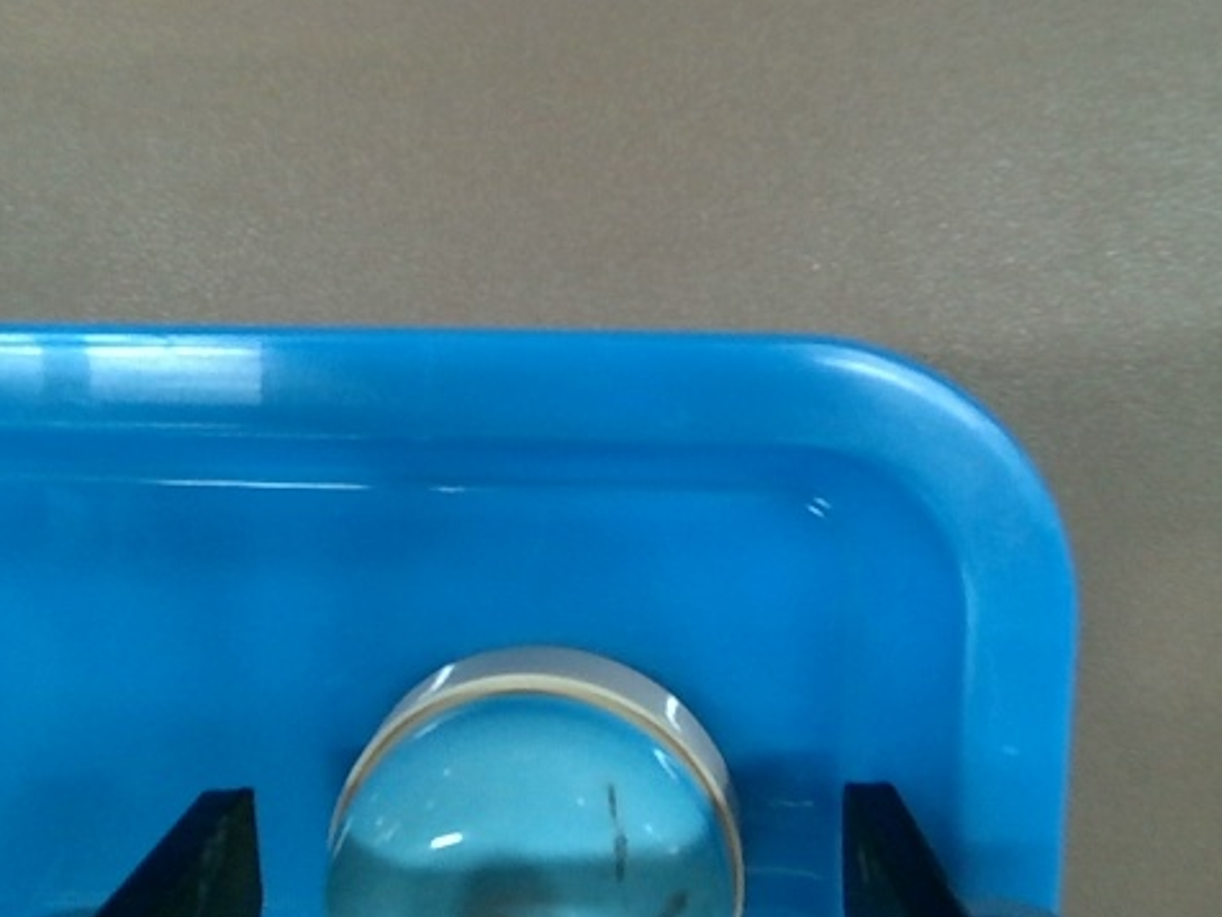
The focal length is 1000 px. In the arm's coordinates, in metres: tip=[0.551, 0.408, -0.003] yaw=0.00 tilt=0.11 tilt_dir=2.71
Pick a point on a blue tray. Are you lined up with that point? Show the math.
Blue tray: at (109, 576)
Where the gripper would land: (548, 802)
Error right in the picture ≈ -0.072 m
Error up in the picture ≈ 0.039 m
Picture right, in the arm's axes = (cos(yaw), sin(yaw)) = (cos(0.00), sin(0.00)) = (1.000, 0.000)
Picture up, in the arm's axes = (-sin(yaw), cos(yaw)) = (0.000, 1.000)
Move = error right * picture right + error up * picture up = -0.072 * (1.000, 0.000) + 0.039 * (0.000, 1.000) = (-0.072, 0.039) m
New position = tip + move = (0.551, 0.408) + (-0.072, 0.039) = (0.479, 0.447) m
Distance to move = sqrt((-0.072)^2 + 0.039^2) = 0.082 m
Lined up (within 0.02 m)? 0.082 >= 0.02, so no
